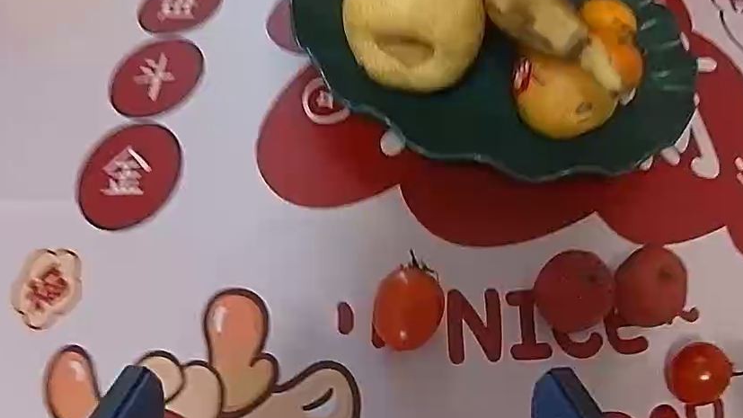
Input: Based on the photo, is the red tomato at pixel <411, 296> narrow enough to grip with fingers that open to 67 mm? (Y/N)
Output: Y.
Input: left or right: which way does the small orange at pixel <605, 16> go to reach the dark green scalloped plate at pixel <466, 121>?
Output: Left.
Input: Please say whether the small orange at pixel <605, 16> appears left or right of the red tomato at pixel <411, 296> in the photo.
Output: Right.
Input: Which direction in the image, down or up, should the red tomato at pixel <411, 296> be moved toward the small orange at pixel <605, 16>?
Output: Up.
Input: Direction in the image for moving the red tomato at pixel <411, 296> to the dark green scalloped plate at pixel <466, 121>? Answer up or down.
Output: Up.
